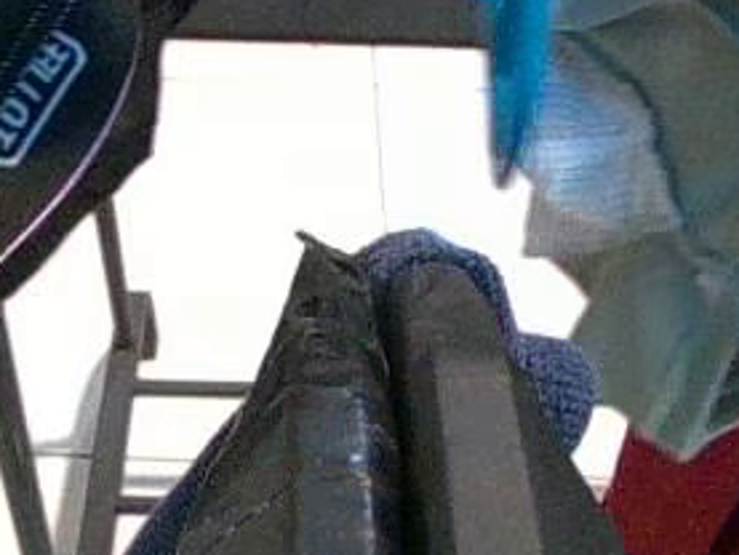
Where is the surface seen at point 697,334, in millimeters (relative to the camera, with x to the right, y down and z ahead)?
(93, 16, 325)

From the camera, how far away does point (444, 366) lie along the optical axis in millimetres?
80

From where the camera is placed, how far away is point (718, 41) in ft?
0.92

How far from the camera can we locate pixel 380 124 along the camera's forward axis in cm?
117.2

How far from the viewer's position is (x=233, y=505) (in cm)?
7.7

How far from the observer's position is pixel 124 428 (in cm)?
82.3

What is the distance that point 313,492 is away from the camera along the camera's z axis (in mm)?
71

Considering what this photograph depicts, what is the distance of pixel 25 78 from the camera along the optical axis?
0.792ft

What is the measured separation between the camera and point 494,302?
0.309 ft

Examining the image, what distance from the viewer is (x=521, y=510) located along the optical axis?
70 mm

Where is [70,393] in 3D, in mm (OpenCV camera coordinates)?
(-268, 104, 955)

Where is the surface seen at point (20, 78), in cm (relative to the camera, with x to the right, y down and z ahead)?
(-8.2, -4.6, 24.1)
